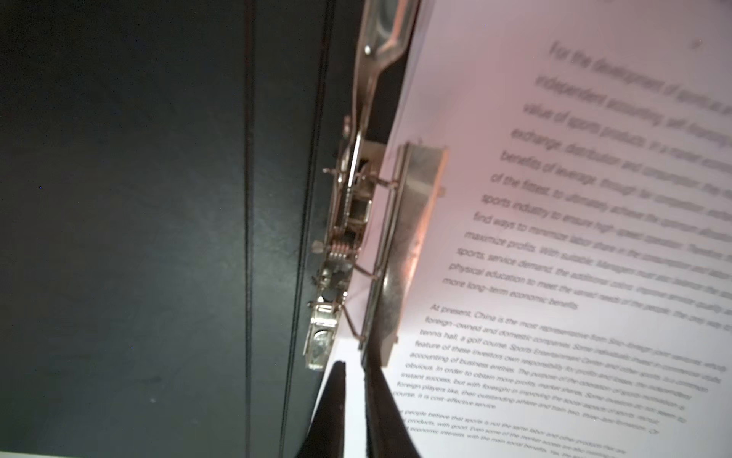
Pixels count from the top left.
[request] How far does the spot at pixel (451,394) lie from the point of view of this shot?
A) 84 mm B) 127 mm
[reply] B
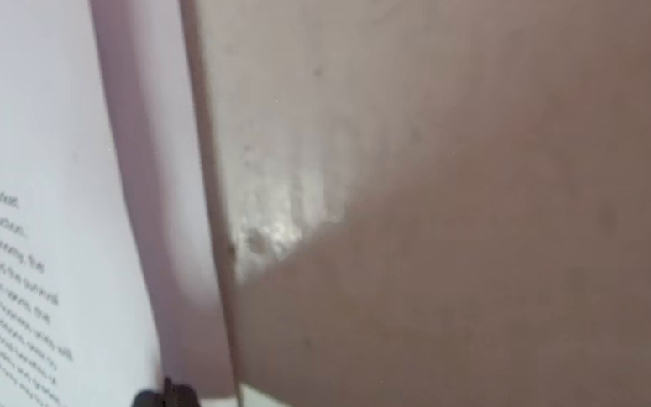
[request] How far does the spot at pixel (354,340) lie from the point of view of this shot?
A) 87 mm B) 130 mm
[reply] A
